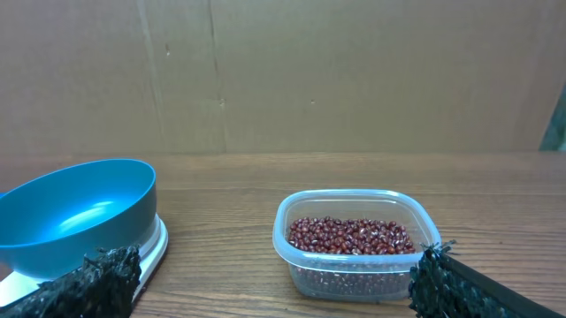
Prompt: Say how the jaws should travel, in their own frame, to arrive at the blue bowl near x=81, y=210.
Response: Left 26.2 centimeters; down 14.7 centimeters; forward 23.7 centimeters

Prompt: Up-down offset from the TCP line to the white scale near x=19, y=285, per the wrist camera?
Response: Down 17.8 centimeters

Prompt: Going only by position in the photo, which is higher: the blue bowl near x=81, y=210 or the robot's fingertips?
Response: The blue bowl near x=81, y=210

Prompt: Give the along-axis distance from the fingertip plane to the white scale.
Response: Roughly 14.5 centimeters

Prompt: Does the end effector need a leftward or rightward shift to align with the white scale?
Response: Left

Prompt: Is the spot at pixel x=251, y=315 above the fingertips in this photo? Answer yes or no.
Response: No

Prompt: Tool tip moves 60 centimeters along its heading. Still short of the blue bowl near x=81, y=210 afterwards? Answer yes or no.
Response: No

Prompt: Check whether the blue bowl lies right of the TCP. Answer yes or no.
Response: No

